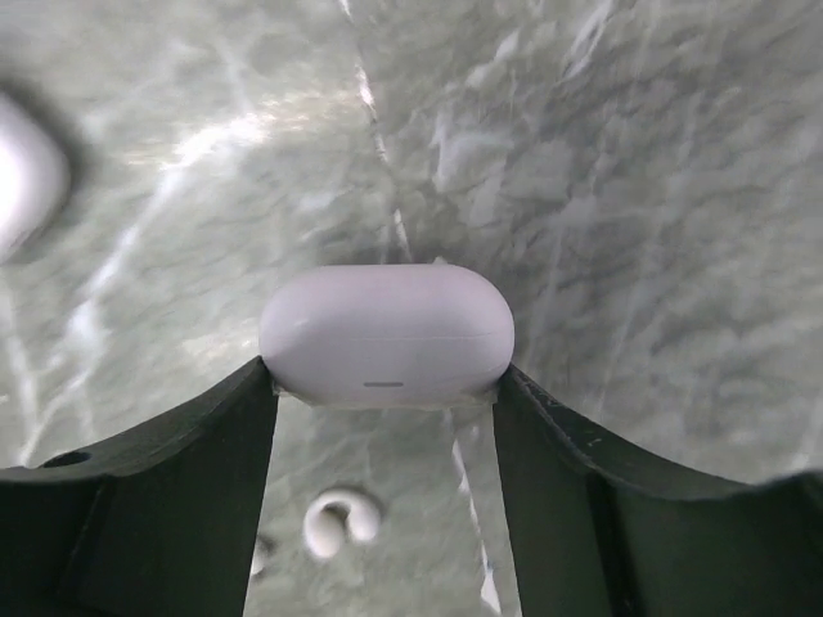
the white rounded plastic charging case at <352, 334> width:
3.7 centimetres
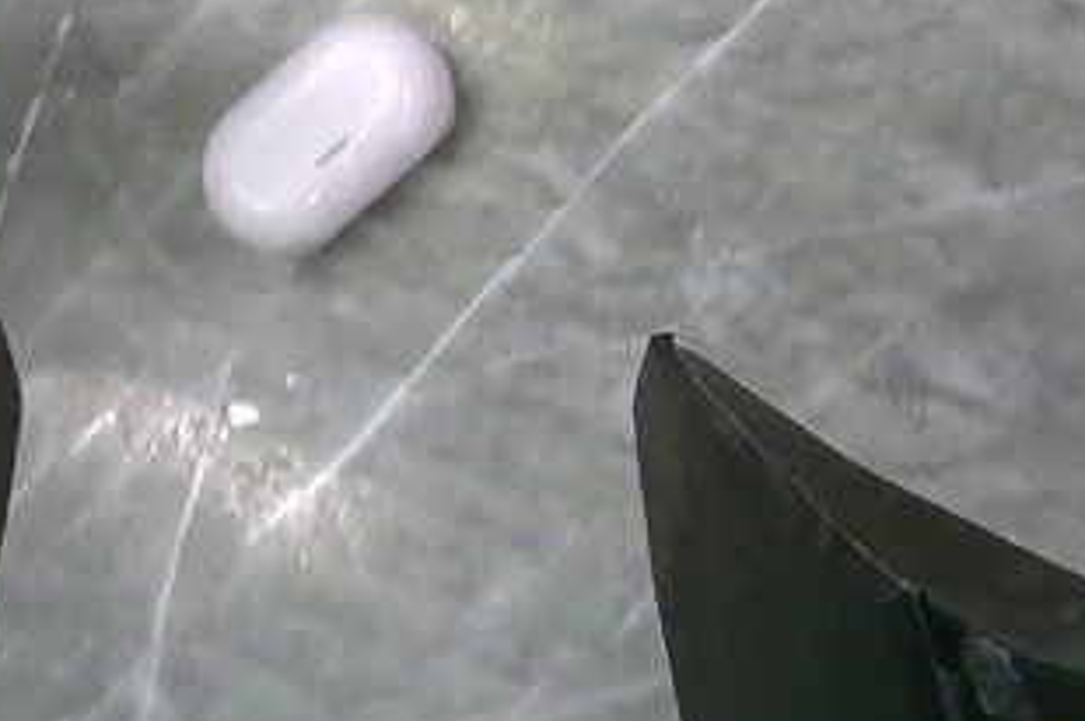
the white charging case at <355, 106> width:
4.0 centimetres
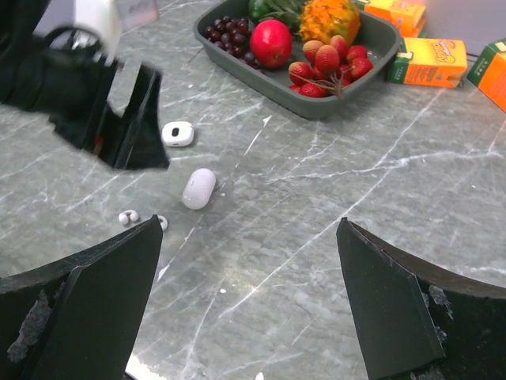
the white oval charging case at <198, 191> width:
3.9 centimetres
